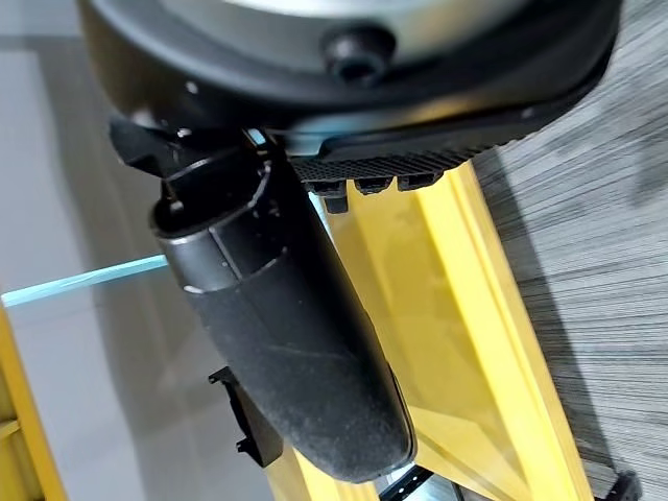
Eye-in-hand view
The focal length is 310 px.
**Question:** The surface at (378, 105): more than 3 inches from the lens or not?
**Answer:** no

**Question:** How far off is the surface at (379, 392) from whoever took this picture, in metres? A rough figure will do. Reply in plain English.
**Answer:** The z-distance from the camera to the surface at (379, 392) is 0.07 metres.

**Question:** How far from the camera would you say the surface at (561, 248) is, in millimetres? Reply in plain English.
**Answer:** From the viewpoint of this photo, the surface at (561, 248) is 627 millimetres away.

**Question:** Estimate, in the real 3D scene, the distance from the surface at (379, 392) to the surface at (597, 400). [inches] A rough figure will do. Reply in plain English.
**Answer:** A straight line from the surface at (379, 392) to the surface at (597, 400) would be 32 inches long.

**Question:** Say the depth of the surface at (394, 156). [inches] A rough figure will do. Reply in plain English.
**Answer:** The surface at (394, 156) is at a depth of 3 inches.

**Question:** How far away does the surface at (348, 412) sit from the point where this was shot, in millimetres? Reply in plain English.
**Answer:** Looking through the camera, the surface at (348, 412) is about 71 millimetres away.

